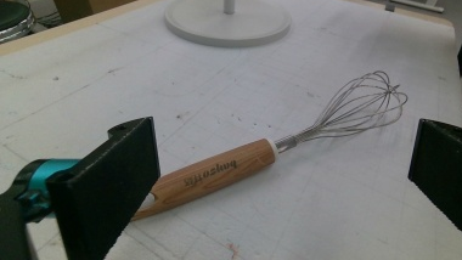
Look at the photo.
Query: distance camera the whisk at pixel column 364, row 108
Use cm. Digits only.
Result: 30
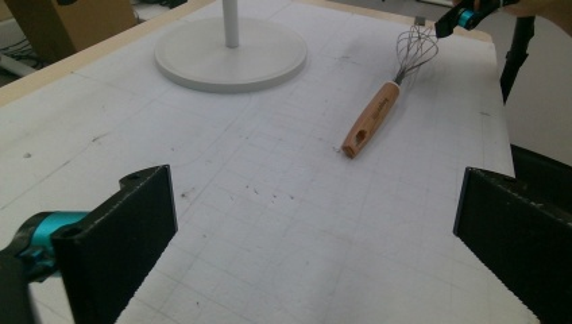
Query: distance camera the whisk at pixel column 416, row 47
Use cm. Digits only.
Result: 48
